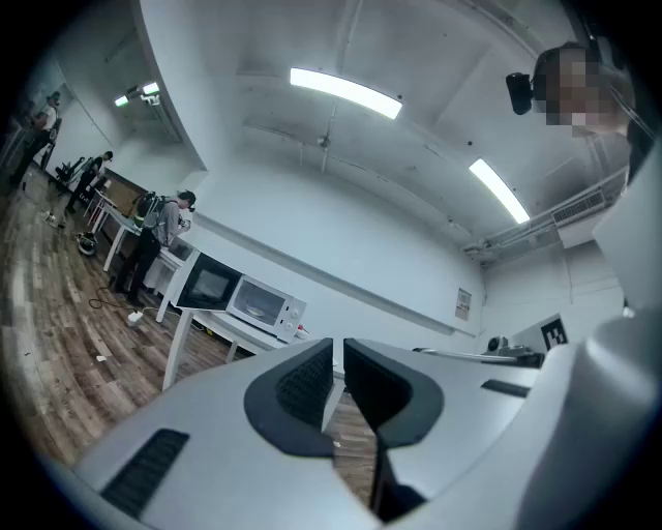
Operator: how far the surface at column 187, row 234 from the microwave seen at column 264, row 303
Round it. Answer in a sentence.
Robot: A straight line from the surface at column 187, row 234 to the microwave seen at column 264, row 303 would be 2.3m long.
Operator: Would the microwave seen at column 264, row 303 be more than 1m from the camera in this shot? Answer yes or no.
Robot: no
Operator: Are the camera and the surface at column 460, row 323 less than 1m apart? Answer yes or no.
Robot: no
Operator: what is distance of the surface at column 461, row 327 to the camera
Round it. Answer in a sentence.
Robot: The z-distance from the camera to the surface at column 461, row 327 is 2.3m.
